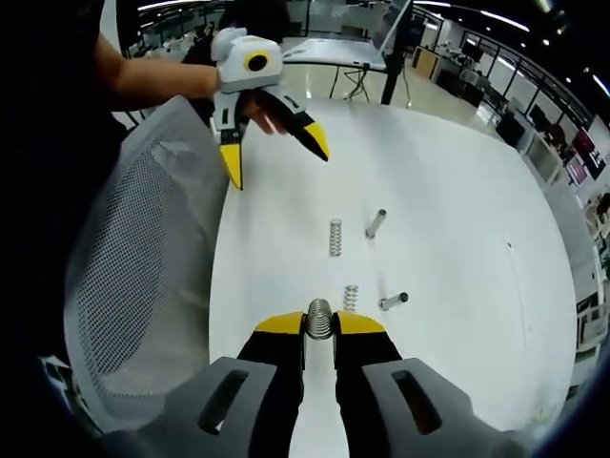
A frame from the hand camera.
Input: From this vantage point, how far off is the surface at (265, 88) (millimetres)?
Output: Around 204 millimetres
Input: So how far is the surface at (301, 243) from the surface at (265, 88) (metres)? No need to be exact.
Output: Around 0.21 metres
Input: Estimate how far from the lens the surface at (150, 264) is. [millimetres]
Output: Around 186 millimetres
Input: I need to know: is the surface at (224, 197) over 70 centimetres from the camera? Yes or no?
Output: No
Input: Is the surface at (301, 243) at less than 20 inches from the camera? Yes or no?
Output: Yes
